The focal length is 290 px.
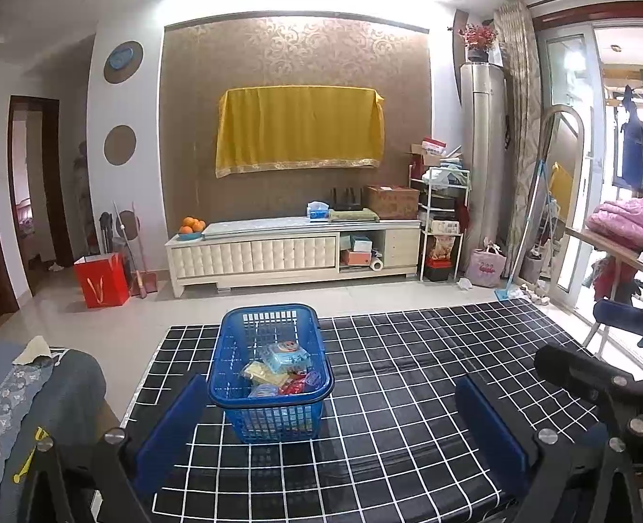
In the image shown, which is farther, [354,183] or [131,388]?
[354,183]

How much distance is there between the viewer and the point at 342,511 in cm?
28.0

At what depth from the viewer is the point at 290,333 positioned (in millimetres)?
583

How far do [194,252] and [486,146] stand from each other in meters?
2.092

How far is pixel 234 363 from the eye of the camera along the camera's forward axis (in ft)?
1.606

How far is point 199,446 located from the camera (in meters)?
0.374

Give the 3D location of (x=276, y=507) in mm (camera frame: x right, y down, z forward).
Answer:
(-64, 324, 285)

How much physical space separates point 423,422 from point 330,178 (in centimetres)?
181.8

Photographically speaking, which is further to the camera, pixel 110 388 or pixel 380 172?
pixel 380 172

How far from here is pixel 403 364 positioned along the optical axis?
1.901ft

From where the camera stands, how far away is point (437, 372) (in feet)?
1.797

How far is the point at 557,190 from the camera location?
2189mm

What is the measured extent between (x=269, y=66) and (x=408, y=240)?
1562 mm

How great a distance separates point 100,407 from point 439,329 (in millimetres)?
971

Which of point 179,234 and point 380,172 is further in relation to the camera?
point 380,172

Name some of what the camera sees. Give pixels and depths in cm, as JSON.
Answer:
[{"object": "red bag", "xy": [101, 282], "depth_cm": 155.9}, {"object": "white TV cabinet", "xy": [292, 253], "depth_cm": 183.5}, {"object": "blue plastic basket", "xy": [271, 373], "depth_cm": 50.1}]

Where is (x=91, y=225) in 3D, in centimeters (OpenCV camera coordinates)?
(-243.1, -44.1, 239.6)

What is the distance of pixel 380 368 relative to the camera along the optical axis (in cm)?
57.0
